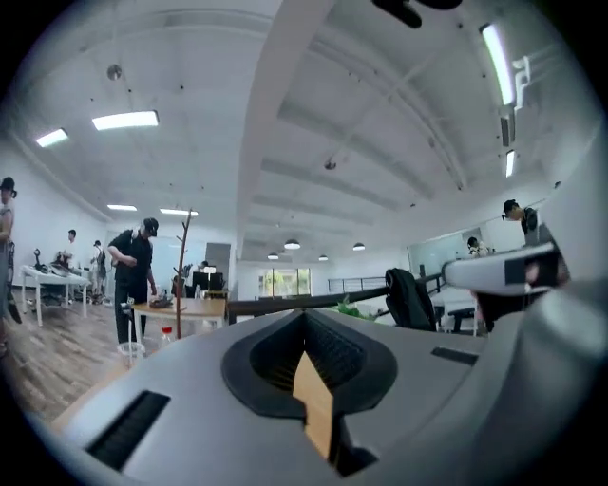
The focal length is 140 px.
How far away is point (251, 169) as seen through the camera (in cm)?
133.3

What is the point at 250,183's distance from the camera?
5.140ft

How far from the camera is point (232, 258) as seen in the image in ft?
17.43

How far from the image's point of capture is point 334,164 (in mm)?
2237

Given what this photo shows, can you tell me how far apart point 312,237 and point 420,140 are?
257.31 inches

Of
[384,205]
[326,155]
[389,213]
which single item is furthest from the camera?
[389,213]

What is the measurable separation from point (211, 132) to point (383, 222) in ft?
24.35

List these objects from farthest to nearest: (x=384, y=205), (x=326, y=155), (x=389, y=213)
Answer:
(x=389, y=213) > (x=384, y=205) > (x=326, y=155)

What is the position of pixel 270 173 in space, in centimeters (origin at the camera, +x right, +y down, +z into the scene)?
(-85.6, -178.4, 351.8)

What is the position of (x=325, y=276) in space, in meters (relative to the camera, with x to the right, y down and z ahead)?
(1.430, 2.287, 8.914)

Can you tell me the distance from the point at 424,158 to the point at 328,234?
5.64m

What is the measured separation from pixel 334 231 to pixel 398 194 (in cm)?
367.4

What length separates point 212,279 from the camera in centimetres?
348.6

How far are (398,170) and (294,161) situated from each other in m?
2.83

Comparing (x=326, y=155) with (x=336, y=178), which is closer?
(x=326, y=155)

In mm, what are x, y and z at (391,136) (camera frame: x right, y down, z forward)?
(1829, -2160, 2281)

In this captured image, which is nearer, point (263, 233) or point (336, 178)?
point (336, 178)

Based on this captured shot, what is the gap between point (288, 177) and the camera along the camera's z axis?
372.8 cm

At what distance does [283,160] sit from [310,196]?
5.735ft

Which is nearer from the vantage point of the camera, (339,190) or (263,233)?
(339,190)

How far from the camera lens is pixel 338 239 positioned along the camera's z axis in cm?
844.6

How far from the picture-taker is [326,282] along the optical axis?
8.84 meters

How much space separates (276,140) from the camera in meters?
2.59
